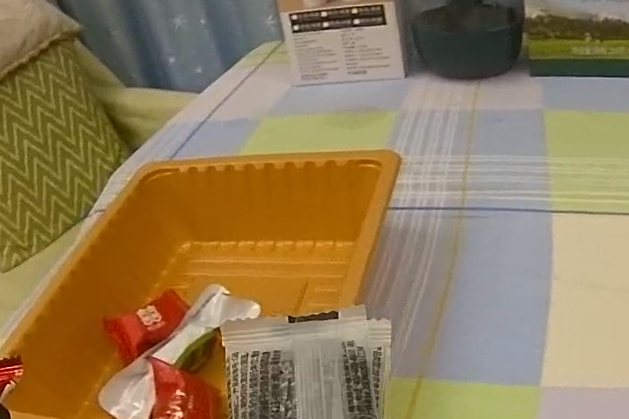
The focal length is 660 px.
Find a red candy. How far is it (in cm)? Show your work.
Pixel: (146, 326)
Edge pixels: (114, 342), (188, 305)
Span in pixels = √((188 - 114)² + (342 - 305)²) = 83 px
True span ≈ 5.7 cm
Distance = focal length · true span / span in pixels = 660 · 5.7 / 83 = 45.3 cm
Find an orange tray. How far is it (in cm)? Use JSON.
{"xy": [284, 231], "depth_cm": 51.2}
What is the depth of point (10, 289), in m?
1.184
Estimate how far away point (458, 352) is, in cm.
39.4
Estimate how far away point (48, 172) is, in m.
1.251
